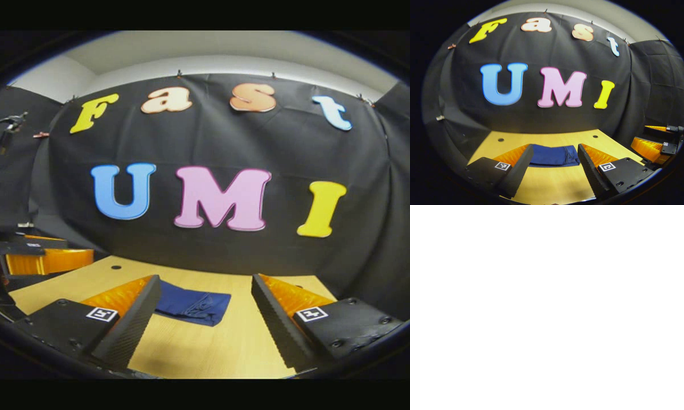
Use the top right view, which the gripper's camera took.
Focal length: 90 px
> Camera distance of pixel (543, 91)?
approximately 62.7 centimetres
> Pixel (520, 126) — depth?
approximately 71.9 centimetres
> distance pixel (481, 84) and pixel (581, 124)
approximately 92.8 centimetres
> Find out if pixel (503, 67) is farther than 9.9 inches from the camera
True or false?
true
